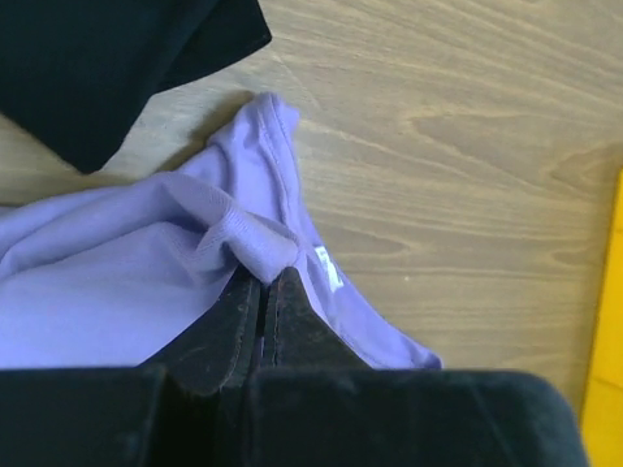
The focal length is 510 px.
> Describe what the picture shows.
A dark gripper is pinching a piece of light purple fabric on a wooden surface, with something black at the upper left and something yellow at the right edge.
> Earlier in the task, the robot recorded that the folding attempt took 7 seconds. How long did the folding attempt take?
The folding attempt took 7 seconds.
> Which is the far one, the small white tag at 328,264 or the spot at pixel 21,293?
The small white tag at 328,264
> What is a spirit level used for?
A spirit level is used to check whether a surface is perfectly horizontal or vertical.
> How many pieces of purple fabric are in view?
One piece
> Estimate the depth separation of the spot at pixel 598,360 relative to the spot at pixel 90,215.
Approximately 245 mm
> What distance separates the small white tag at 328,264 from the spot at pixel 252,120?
Approximately 83 mm
